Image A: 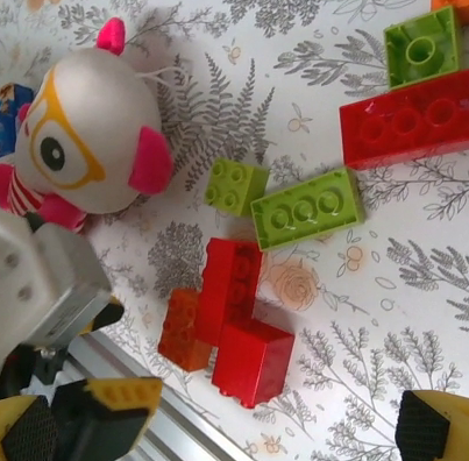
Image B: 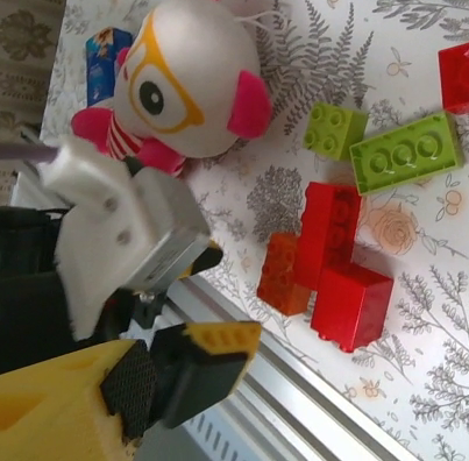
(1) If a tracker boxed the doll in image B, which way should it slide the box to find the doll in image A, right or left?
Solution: Left.
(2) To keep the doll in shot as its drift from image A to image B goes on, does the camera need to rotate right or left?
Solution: Right.
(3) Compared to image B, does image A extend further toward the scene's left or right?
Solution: Right.
